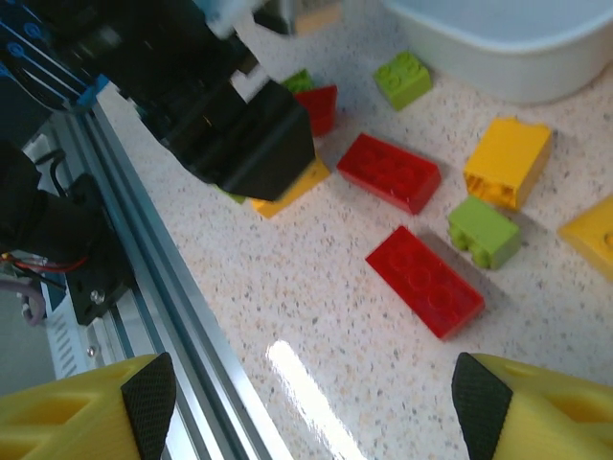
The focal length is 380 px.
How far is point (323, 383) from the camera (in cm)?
23.6
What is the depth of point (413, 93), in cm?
27.8
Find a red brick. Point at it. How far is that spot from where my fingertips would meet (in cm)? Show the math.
Where the fingertips would meet: pixel (313, 373), depth ≈ 9.3 cm
Red brick: pixel (424, 281), depth ≈ 20.9 cm
Ahead = object depth - fingertip depth = 20.9 - 9.3 = 11.6 cm
Right of the fingertips ≈ 6.4 cm
Down from the fingertips ≈ -0.8 cm
Total distance = √(ahead² + right² + down²) = √(11.6² + 6.4² + (-0.8)²) = 13.3 cm
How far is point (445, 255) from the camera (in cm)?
23.0
